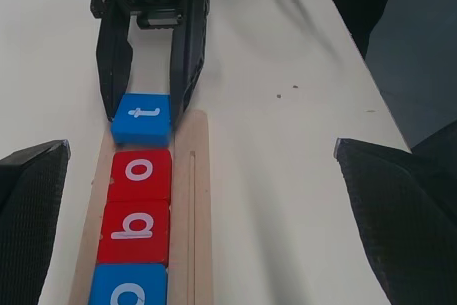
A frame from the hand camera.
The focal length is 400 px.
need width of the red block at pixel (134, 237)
29 mm
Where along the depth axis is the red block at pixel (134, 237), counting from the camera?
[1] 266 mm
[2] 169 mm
2
